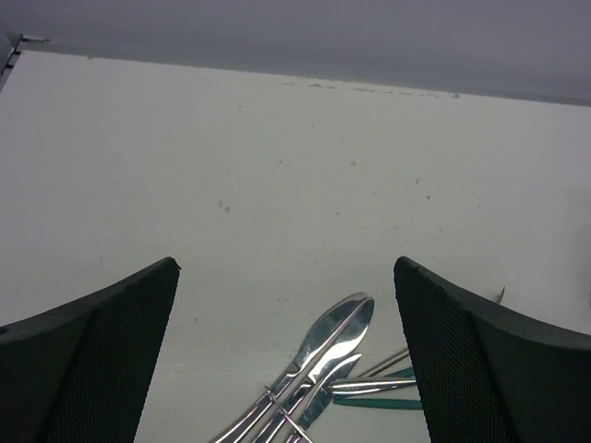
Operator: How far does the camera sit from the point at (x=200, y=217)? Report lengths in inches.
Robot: 16.5
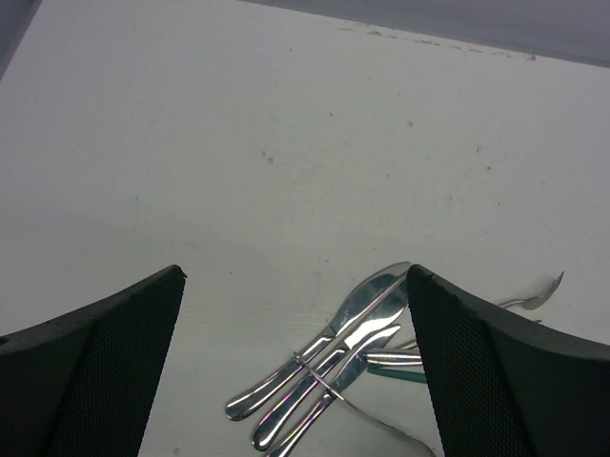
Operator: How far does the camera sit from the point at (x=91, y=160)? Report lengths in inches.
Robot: 15.1
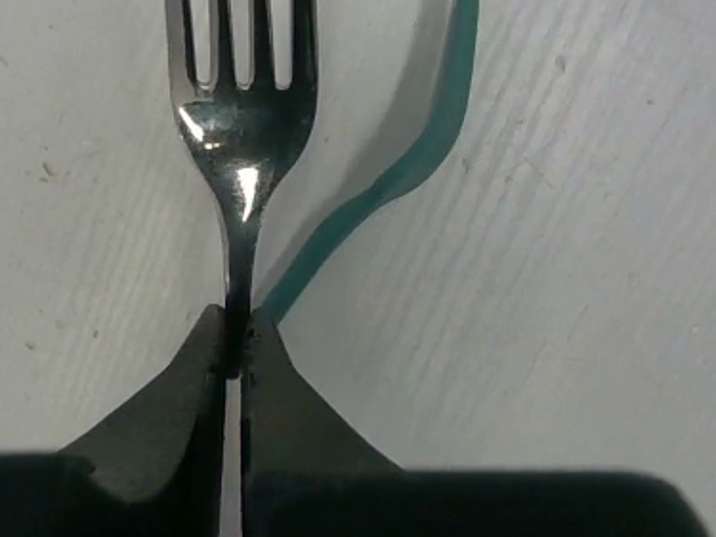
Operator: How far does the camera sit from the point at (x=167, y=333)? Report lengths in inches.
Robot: 7.0
